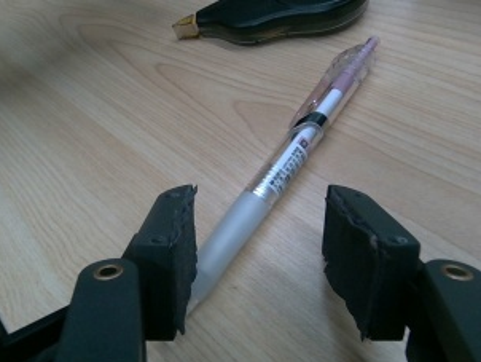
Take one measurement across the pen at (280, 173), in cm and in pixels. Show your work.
Real size ~ 1.0 cm
Edges: (266, 163), (289, 179)
Size in pixels = sqrt((289 - 266)**2 + (179 - 163)**2) = 28 px
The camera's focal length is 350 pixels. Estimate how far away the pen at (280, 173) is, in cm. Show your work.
Distance from the camera = focal length * real size / size in pixels = 350 * 1.0 / 28 = 12.5 cm
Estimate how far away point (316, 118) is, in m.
0.13
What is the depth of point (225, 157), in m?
0.14
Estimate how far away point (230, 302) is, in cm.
10.9
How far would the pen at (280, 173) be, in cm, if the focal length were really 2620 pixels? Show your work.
Distance from the camera = focal length * real size / size in pixels = 2620 * 1.0 / 28 = 93.6 cm
